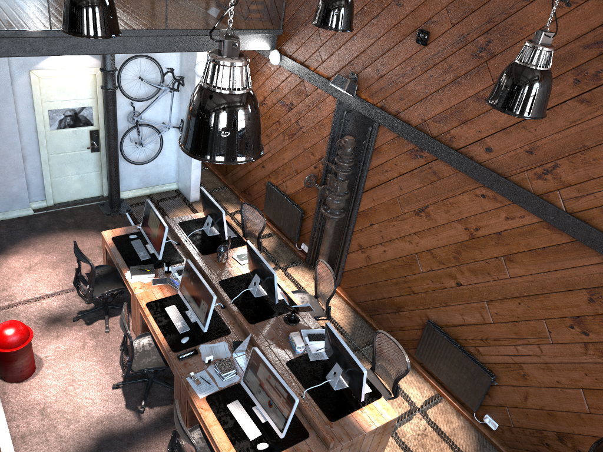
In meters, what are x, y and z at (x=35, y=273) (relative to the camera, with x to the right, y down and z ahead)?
(-3.66, 0.66, 7.18)

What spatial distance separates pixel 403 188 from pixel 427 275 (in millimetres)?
1105

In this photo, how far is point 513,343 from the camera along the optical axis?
554cm

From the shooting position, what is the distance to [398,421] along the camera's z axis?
19.9 ft

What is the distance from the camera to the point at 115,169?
8.36 m

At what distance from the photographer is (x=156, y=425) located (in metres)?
5.54

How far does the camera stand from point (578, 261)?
4.77 meters

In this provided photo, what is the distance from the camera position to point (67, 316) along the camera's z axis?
21.8 ft

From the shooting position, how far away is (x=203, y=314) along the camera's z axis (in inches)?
222

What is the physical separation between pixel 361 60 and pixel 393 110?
81 cm

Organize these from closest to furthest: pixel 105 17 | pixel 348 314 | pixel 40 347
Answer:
pixel 105 17
pixel 40 347
pixel 348 314

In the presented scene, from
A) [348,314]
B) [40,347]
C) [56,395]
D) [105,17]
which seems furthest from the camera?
[348,314]

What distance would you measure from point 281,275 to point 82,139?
12.7 feet

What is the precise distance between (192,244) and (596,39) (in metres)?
5.11

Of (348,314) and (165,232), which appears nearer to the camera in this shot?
(165,232)

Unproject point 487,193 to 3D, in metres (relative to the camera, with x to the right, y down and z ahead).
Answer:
(1.92, -0.33, 5.40)

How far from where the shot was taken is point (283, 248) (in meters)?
8.60

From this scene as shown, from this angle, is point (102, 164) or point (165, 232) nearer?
point (165, 232)

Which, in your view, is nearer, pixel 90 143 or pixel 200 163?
pixel 90 143

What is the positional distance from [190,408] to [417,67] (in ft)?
14.3

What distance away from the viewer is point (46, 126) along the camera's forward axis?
791 centimetres

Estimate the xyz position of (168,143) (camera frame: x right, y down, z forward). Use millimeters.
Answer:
(-2318, -1434, 9117)

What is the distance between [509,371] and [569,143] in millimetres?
2534
